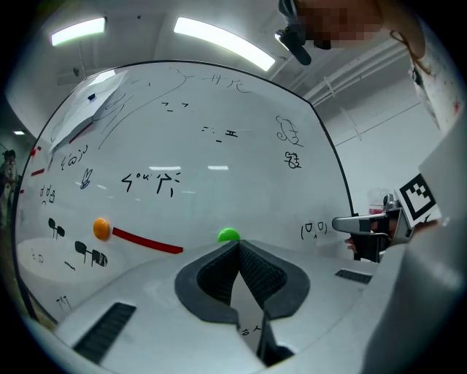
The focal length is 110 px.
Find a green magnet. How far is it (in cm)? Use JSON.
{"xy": [228, 234], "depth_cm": 14.3}
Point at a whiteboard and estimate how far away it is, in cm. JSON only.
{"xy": [192, 151], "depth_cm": 16.7}
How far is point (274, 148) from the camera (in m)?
0.223
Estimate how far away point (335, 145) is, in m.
1.503
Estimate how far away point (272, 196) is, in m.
0.185
